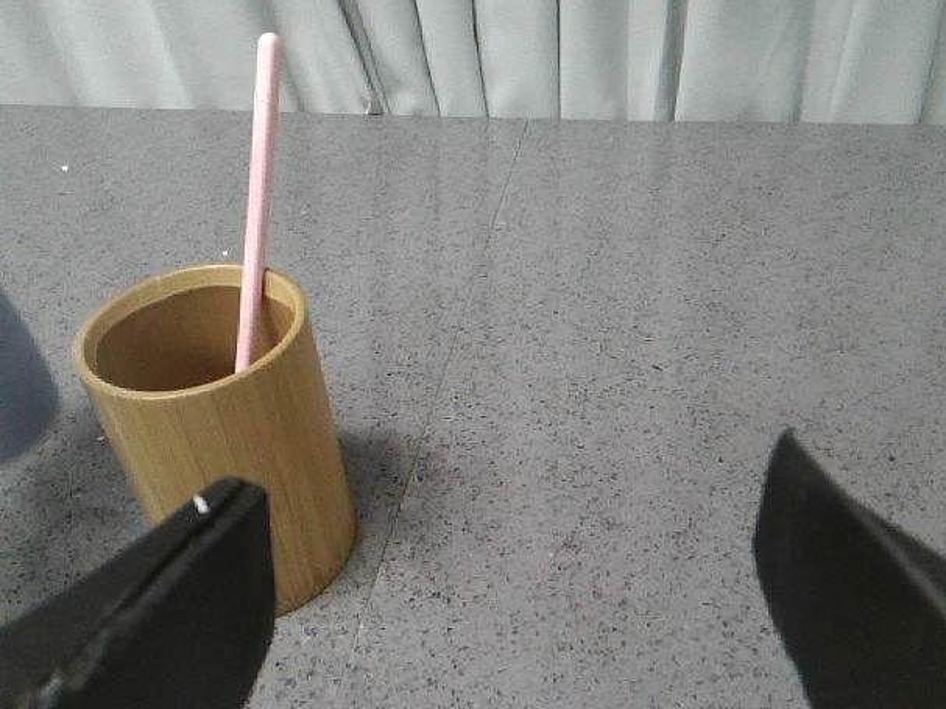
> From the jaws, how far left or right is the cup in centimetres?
10.7 cm to the left
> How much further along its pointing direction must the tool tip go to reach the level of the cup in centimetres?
approximately 12.9 cm
